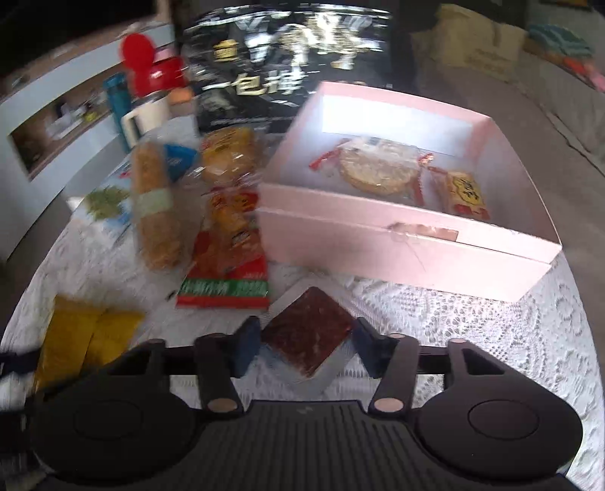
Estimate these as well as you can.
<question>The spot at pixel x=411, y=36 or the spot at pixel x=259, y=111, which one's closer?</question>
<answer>Going with the spot at pixel x=259, y=111.</answer>
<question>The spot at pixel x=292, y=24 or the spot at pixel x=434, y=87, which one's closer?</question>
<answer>Going with the spot at pixel x=292, y=24.</answer>
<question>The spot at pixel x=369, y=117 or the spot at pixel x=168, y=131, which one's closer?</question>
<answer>Going with the spot at pixel x=369, y=117.</answer>
